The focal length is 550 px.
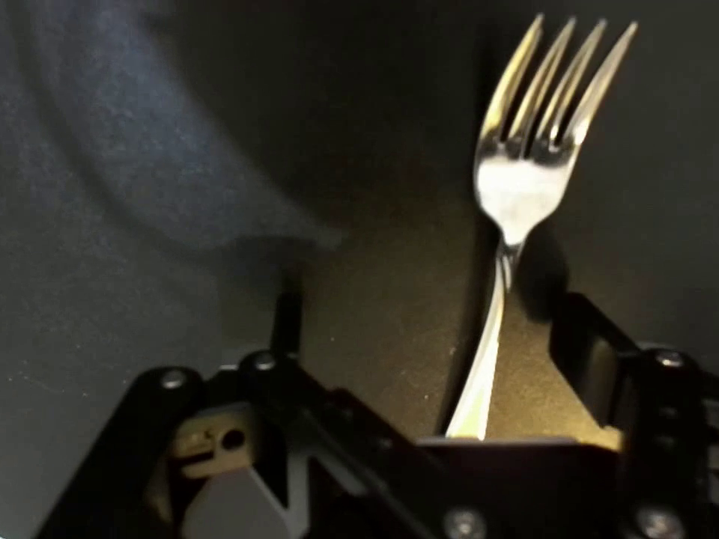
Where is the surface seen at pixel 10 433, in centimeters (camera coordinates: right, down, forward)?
(-12.1, 5.7, 18.6)

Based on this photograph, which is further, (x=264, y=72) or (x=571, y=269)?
(x=571, y=269)

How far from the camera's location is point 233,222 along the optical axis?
6.05 inches

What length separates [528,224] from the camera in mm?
155

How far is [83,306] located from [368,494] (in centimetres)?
12.4

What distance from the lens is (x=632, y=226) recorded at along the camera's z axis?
0.16m

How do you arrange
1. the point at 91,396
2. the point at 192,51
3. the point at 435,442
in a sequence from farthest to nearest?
the point at 91,396 > the point at 192,51 > the point at 435,442

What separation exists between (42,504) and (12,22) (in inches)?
6.64

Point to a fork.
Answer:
(520, 187)

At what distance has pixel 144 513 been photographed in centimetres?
7.8

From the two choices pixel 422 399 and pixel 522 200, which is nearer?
pixel 522 200

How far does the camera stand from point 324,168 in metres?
0.15

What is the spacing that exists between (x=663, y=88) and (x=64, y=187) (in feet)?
0.52

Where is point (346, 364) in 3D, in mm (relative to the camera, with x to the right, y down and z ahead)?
(-4, 31, 177)

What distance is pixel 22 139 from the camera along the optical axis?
14.1cm

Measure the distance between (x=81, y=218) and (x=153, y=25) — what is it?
57mm

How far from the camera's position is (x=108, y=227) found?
15.3cm

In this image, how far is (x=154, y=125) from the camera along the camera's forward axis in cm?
14.1
